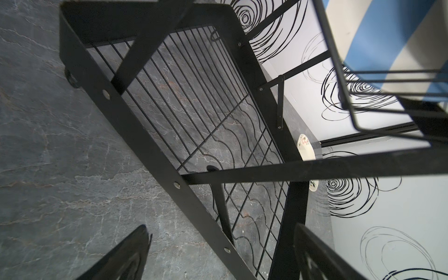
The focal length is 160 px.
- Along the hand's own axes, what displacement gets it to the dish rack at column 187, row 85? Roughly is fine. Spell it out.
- five centimetres to the left, five centimetres up and twenty-one centimetres forward
